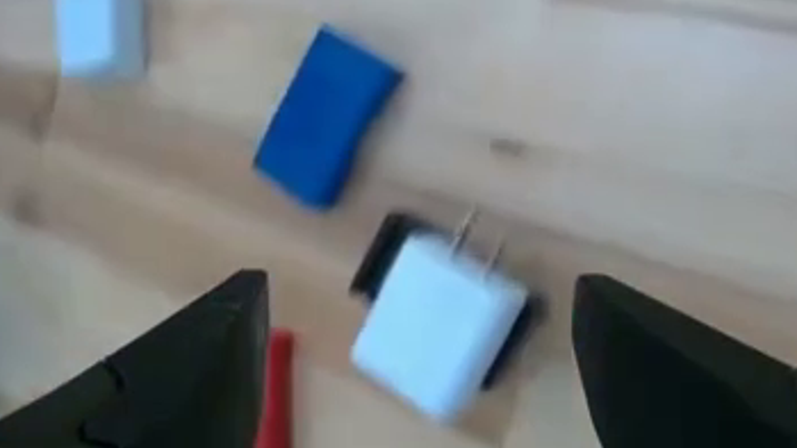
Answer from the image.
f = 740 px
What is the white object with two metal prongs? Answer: A power plug adapter
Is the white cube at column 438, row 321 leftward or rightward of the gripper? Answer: Right, no doubt.
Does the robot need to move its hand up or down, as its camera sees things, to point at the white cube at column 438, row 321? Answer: The gripper should go down.
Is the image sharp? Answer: No, the image is rather blurry.
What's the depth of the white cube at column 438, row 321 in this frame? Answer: It's roughly 8.9 inches from the lens.
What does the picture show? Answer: A gripper's dark fingers are over a light wooden surface with a white plug adapter, a blue object, a red object and another white object on it.
